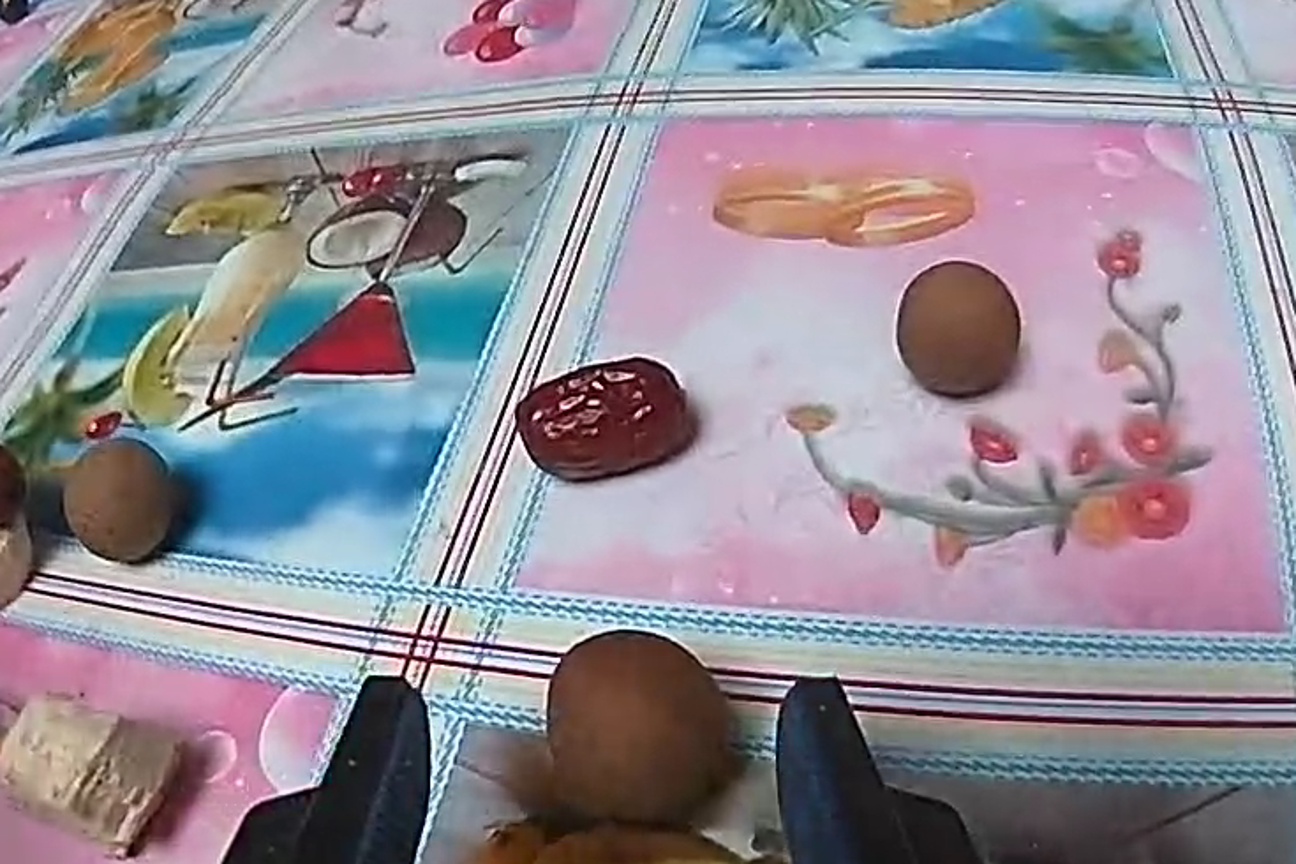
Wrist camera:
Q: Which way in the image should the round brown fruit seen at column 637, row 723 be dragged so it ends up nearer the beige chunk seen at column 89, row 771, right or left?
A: Left
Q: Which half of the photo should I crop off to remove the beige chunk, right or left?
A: Left
